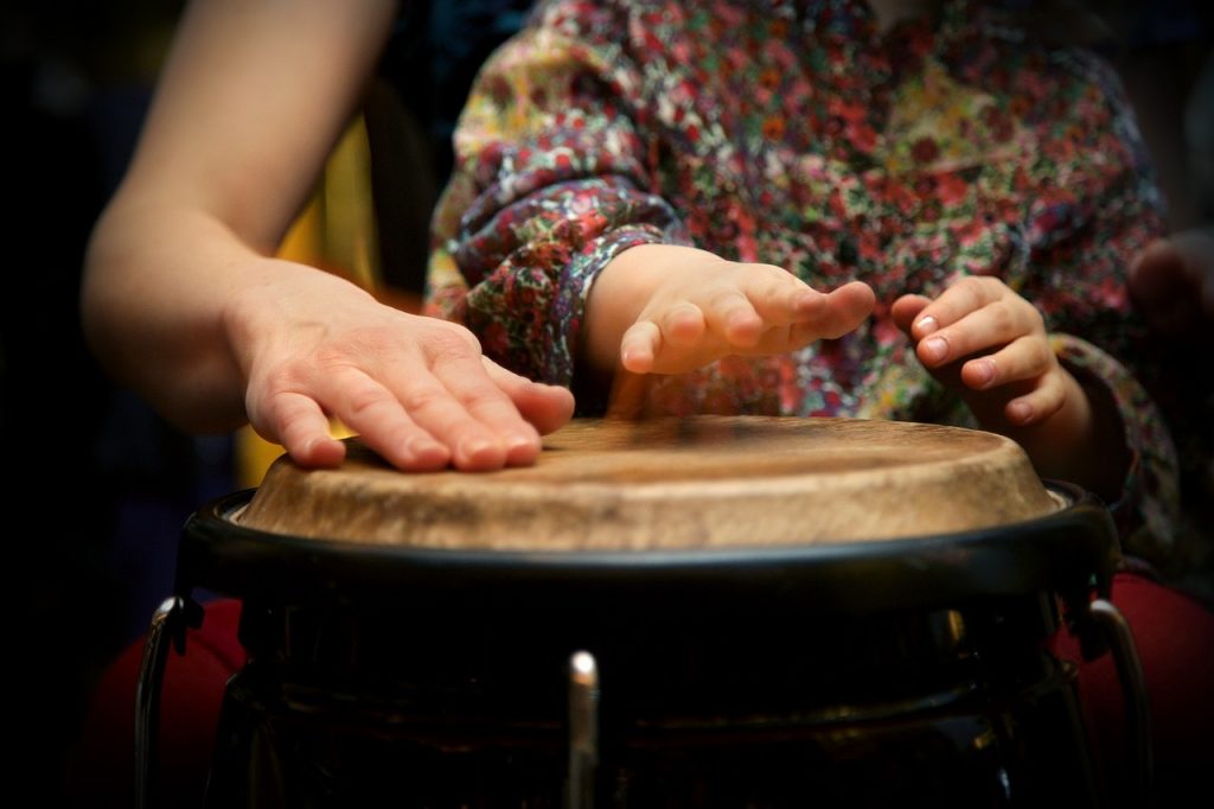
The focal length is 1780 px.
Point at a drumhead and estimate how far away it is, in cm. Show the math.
Pixel: (665, 571)
Opposite edges: (185, 542), (1110, 520)
Span in the image = √((1110 − 185)² + (542 − 520)²) = 925 px
True span ≈ 31.8 cm
Distance from the camera = focal length × true span / span in the image = 1780 × 31.8 / 925 = 61.2 cm
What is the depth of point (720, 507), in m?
0.602
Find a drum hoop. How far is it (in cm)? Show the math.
Pixel: (664, 575)
Opposite edges: (184, 568), (1116, 561)
Span in the image = √((1116 − 184)² + (568 − 561)²) = 932 px
True span ≈ 31.4 cm
Distance from the camera = focal length × true span / span in the image = 1780 × 31.4 / 932 = 60.0 cm
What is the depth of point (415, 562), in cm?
59.4
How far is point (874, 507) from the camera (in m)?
0.613
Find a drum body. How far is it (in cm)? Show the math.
Pixel: (666, 667)
Opposite edges: (237, 674), (1067, 667)
Span in the image = √((1067 − 237)² + (674 − 667)²) = 830 px
True span ≈ 28.6 cm
Distance from the camera = focal length × true span / span in the image = 1780 × 28.6 / 830 = 61.3 cm
